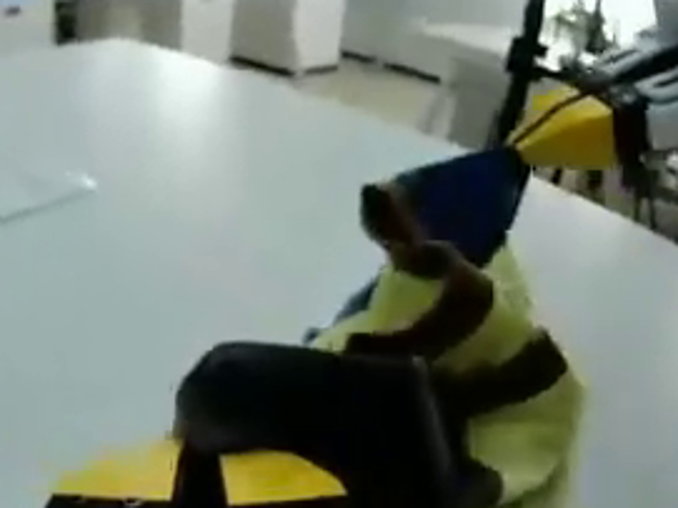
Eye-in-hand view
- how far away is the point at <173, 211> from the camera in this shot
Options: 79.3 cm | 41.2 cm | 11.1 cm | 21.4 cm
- 41.2 cm
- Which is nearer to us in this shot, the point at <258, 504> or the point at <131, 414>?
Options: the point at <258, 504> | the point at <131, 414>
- the point at <258, 504>
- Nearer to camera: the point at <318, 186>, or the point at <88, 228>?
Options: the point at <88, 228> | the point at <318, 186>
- the point at <88, 228>
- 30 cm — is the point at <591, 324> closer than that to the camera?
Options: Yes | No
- No
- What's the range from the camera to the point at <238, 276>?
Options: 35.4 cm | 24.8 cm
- 35.4 cm
